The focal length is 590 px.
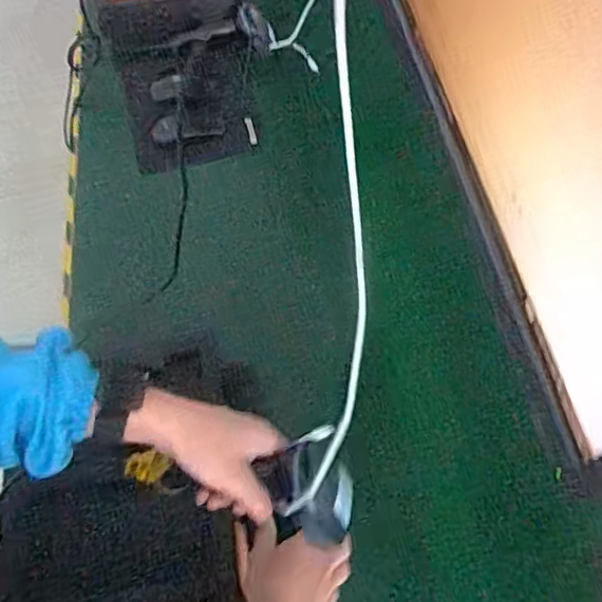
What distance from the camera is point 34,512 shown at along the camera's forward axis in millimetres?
589

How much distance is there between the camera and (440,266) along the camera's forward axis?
745 mm

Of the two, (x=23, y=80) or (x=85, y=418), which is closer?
(x=85, y=418)

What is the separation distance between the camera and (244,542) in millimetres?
559

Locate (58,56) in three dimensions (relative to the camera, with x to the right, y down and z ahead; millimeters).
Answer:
(-780, -790, 1822)

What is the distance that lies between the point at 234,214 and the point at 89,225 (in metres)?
0.21

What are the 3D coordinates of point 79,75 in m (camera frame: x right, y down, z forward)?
(-0.347, -0.355, 0.891)

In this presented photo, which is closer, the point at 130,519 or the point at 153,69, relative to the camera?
the point at 130,519

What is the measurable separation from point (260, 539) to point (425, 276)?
1.219ft

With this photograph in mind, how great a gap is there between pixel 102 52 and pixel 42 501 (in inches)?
25.77

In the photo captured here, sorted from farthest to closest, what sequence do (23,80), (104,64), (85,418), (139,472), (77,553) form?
(23,80)
(104,64)
(77,553)
(139,472)
(85,418)

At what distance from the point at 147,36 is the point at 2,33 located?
51.16 inches

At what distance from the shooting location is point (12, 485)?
59.3cm

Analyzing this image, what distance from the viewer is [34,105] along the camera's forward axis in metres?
1.74

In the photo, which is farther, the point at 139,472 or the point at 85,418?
the point at 139,472

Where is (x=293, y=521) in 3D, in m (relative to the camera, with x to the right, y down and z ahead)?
(-0.007, 0.199, 0.563)

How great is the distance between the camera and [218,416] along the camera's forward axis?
49.4 centimetres

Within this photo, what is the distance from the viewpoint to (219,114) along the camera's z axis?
0.87m

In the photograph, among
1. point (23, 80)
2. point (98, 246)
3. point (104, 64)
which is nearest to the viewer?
point (98, 246)

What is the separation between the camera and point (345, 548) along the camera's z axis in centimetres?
59.1

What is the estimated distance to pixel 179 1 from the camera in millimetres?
890

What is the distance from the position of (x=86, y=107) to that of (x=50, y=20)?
125.8cm

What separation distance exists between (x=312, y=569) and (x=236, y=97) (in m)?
0.65
